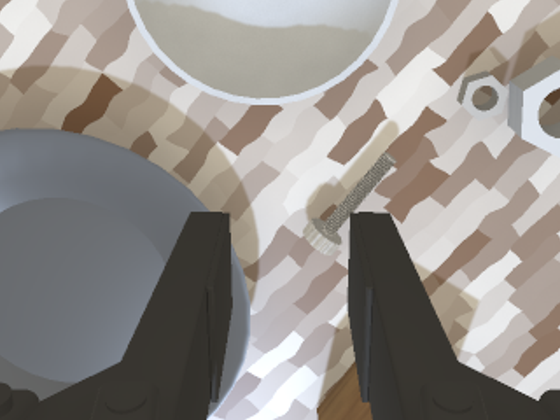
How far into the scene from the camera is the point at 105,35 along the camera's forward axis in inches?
11.57

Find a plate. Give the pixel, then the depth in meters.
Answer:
(23,265), 0.342 meters

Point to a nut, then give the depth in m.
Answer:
[494,100], 0.295 m

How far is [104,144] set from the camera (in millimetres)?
294

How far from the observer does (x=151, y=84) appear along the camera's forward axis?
30.3cm

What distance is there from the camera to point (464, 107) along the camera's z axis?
293 mm

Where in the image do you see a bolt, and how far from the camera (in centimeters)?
(328, 228), 31.8 centimeters

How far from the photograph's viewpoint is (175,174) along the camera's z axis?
1.058 ft
